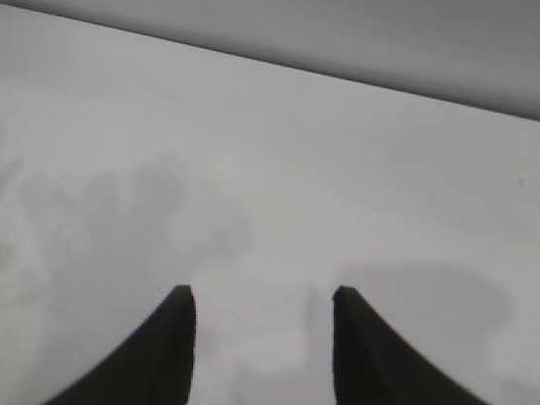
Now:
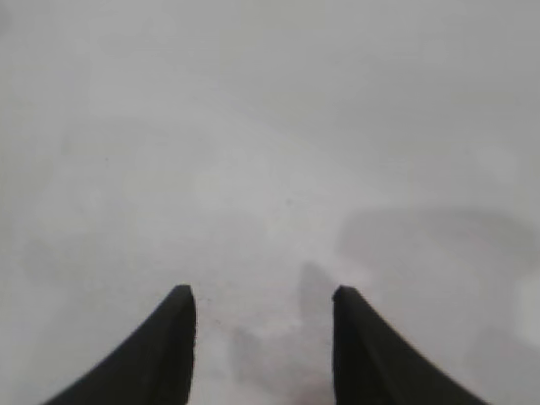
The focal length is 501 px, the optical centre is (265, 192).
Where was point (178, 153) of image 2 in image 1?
hidden
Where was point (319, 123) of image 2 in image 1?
[325, 316]
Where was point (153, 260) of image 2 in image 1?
out of view
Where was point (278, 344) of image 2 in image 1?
out of view
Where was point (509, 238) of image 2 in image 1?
out of view
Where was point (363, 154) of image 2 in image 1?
hidden
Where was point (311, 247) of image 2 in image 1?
out of view
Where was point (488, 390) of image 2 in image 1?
out of view
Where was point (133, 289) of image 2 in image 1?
out of view
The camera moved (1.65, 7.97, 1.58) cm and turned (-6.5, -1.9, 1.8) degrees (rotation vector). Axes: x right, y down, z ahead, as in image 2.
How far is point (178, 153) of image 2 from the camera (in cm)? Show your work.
Match in image 1: hidden, so can't triangulate
Depth ≈ 31.6 cm
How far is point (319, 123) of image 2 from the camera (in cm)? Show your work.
Match in image 1: (325, 316)
Lens distortion: small
With the camera's turn undone = (325, 316) rotated by (6.5, 1.9, -1.8) degrees = (343, 255)
Disparity in y = 255 - 123 = 132 px
Pixels from centre = 255 - 192 = 63 px
Depth = (focal length · move down - pixels from centre · move ahead) / disparity = (501 · 7.97 - 63 · 1.58) / 132 = (3992.97 - 99.54) / 132 = 3893.43 / 132 = 29.5 cm
